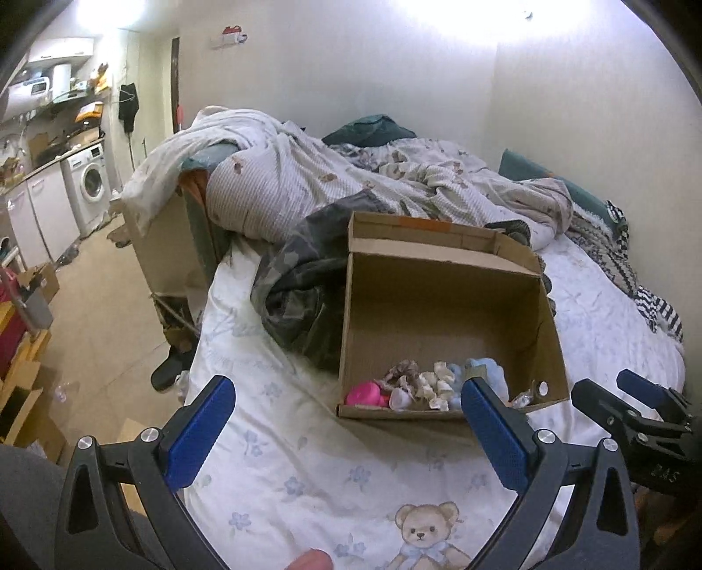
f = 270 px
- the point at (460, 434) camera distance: 28.8 cm
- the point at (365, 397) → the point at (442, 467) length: 12.9 cm
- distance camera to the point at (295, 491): 22.9 cm
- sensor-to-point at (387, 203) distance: 54.0 cm
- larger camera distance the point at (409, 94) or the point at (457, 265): the point at (409, 94)
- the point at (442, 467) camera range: 25.7 cm
